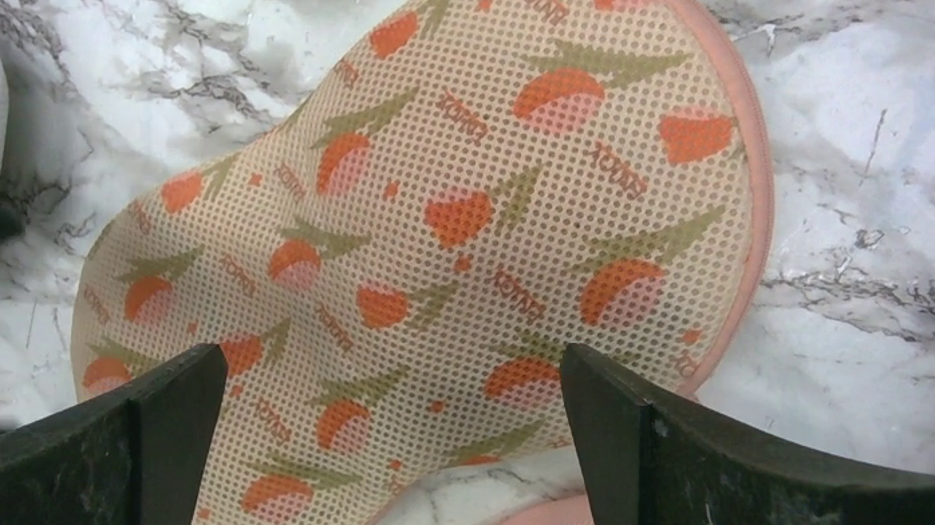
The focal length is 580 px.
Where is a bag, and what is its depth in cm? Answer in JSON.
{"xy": [500, 204], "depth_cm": 19.4}
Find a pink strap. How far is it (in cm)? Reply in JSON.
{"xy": [555, 522], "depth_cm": 24.2}
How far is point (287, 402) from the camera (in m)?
0.240
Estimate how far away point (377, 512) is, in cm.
23.5
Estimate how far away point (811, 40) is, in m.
0.206
